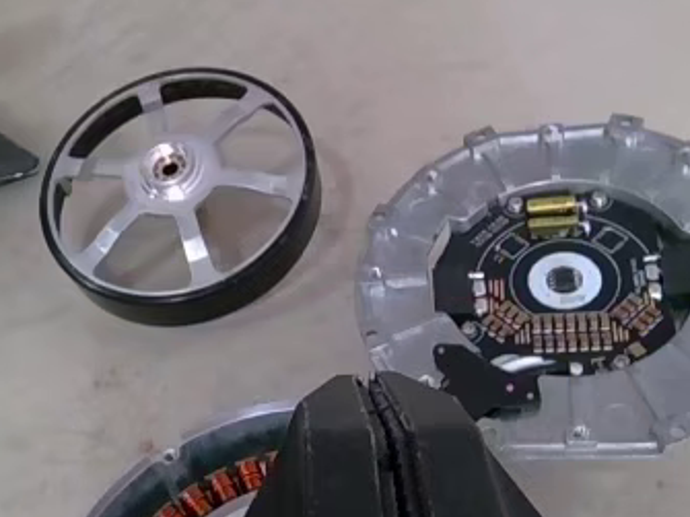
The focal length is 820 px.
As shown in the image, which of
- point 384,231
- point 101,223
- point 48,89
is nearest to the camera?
point 384,231

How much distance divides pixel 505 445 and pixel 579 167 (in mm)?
75

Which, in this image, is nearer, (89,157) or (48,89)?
(89,157)

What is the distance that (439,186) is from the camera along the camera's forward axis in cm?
20.1

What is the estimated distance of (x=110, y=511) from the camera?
154 millimetres

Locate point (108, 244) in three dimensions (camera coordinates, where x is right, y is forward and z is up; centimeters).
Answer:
(-6.6, 22.4, 0.4)

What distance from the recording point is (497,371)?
163 mm

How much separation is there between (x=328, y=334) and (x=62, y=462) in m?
0.074

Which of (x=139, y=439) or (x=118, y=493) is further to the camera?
(x=139, y=439)

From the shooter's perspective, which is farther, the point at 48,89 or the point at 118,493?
the point at 48,89

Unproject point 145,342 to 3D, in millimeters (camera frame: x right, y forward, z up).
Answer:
(-54, 217, -23)

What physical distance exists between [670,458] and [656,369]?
0.028 m

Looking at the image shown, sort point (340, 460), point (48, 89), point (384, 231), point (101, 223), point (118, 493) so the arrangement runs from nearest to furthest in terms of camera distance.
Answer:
point (340, 460), point (118, 493), point (384, 231), point (101, 223), point (48, 89)

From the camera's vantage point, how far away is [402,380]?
0.095 metres

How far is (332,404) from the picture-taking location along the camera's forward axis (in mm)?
83

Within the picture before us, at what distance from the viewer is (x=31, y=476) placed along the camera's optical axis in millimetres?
191

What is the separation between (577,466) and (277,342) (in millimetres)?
80

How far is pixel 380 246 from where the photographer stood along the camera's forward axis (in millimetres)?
193

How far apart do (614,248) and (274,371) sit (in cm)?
8.5

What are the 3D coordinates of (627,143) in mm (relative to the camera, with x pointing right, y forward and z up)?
(66, 198, 27)

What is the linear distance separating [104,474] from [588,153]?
13.8 centimetres

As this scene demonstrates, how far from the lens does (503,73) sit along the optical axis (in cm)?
28.0

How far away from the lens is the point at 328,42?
0.306 meters
